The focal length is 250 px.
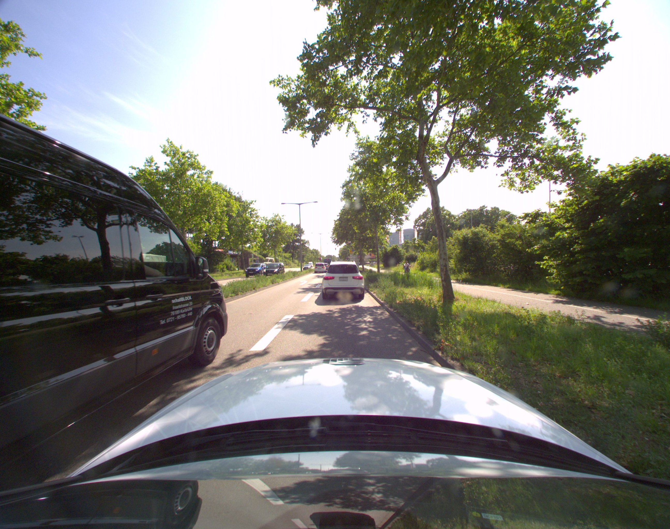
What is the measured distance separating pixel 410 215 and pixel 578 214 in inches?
638

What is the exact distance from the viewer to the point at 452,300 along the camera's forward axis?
8334mm

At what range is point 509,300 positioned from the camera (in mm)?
9447

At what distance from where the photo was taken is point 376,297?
10355mm

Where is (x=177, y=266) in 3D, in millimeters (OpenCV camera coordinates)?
(-1923, 47, 2981)

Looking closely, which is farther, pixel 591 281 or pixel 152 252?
pixel 591 281

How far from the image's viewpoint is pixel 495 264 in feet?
55.9

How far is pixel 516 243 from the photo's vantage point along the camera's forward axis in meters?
13.6

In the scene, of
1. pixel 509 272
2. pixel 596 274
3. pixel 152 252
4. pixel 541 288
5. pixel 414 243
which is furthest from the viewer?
pixel 414 243

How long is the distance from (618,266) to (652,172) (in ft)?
11.0

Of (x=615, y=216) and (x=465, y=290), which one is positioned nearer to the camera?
(x=615, y=216)

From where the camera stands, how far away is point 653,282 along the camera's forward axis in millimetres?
8355

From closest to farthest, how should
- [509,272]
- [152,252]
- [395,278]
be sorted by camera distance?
[152,252], [395,278], [509,272]

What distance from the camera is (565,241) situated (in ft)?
34.0

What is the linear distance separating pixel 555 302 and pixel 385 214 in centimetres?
1248

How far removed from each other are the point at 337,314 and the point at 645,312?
851 cm

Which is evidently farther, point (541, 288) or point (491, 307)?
point (541, 288)

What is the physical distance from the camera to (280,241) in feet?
174

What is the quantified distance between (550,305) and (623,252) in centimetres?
264

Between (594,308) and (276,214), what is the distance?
179 ft

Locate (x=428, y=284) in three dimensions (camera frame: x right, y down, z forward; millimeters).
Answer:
(4325, 1015, 12231)

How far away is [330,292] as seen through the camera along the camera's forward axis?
1029 centimetres

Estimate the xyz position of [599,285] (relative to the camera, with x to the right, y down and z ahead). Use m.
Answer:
(9.68, 0.82, 9.35)
